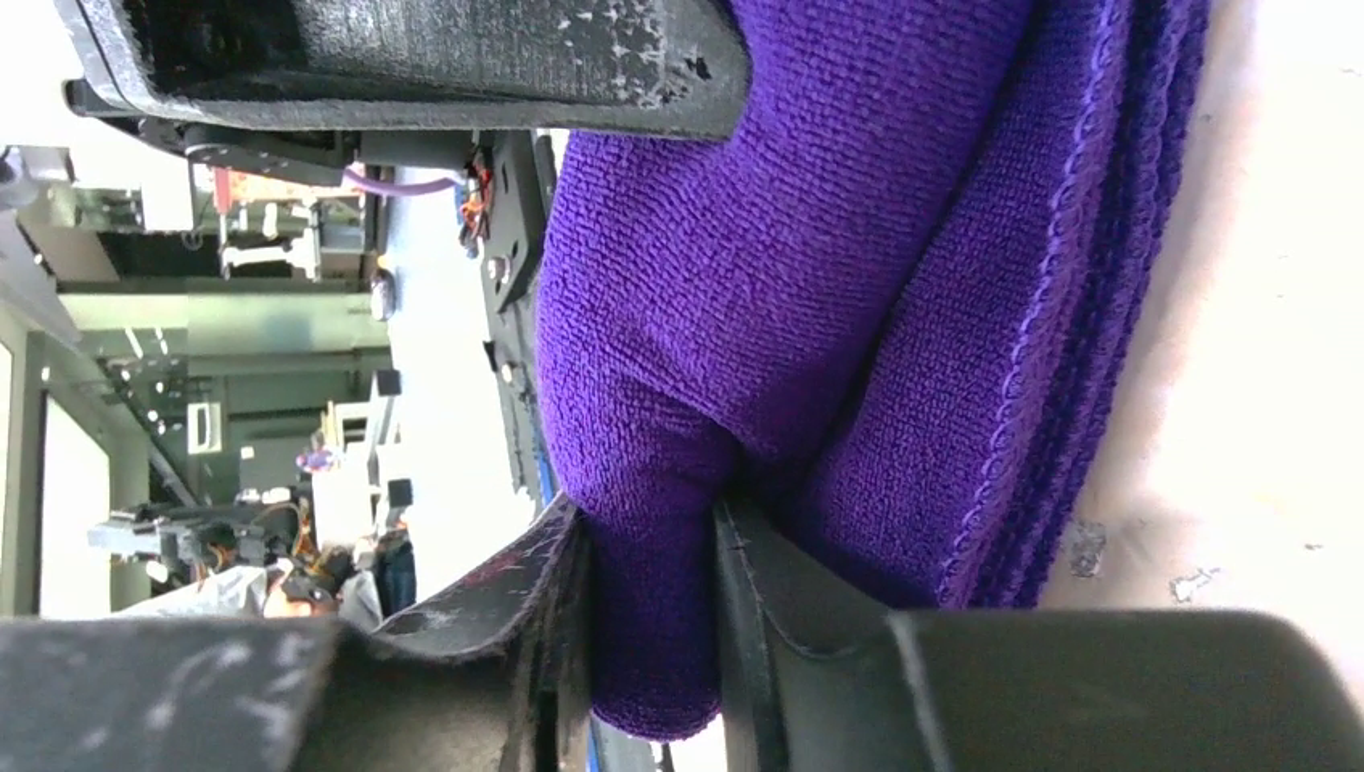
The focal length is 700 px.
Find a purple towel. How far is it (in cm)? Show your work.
Position in the image: (854, 361)
Edge pixels: (541, 369), (1118, 369)
Size in the image = 1118 - 541 = 577 px
Actual size ~ 8.6 cm
Distance from the camera = focal length * actual size / size in the image = 700 * 8.6 / 577 = 10.4 cm
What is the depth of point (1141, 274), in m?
0.08
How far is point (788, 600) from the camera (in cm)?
8.0
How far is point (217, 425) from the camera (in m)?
4.10
